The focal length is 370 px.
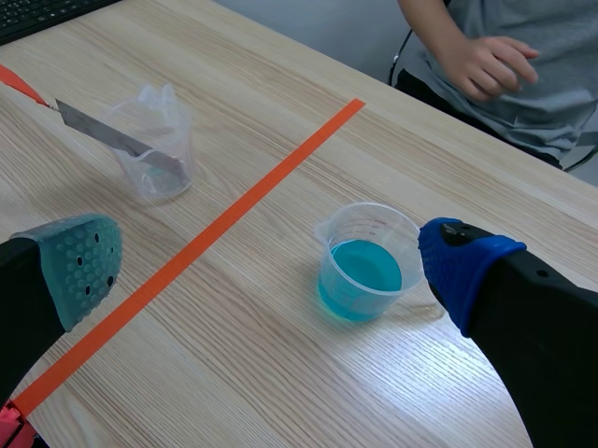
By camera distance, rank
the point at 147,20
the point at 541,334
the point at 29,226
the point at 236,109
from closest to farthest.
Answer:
the point at 541,334, the point at 29,226, the point at 236,109, the point at 147,20

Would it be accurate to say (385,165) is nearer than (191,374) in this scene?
No

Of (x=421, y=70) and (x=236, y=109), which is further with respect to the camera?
(x=421, y=70)

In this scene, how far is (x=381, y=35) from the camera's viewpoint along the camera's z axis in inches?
38.94

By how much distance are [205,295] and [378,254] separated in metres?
0.180

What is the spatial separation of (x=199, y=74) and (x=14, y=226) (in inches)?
12.89

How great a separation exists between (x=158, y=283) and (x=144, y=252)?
0.042 meters

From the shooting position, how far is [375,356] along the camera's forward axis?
1.133 ft

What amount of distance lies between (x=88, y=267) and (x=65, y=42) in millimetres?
668

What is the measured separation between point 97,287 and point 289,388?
0.264 m

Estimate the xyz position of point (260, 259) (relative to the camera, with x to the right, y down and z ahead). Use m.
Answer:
(-0.047, 0.040, 0.394)

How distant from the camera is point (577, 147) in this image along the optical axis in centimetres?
80.2

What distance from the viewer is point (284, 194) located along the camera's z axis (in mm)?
444

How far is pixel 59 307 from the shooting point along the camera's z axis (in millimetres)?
88

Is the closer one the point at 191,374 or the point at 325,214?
the point at 191,374

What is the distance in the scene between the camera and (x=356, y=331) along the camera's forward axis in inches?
14.06

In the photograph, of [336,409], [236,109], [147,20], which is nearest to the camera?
[336,409]

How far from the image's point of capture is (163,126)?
0.434m

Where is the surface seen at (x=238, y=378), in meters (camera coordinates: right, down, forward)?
(-0.059, 0.141, 0.327)

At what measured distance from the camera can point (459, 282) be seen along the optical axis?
0.311 ft

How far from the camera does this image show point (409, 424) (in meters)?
0.314

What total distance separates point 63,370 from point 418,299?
0.342 meters

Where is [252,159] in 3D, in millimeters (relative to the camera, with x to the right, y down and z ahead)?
(-67, -81, 473)
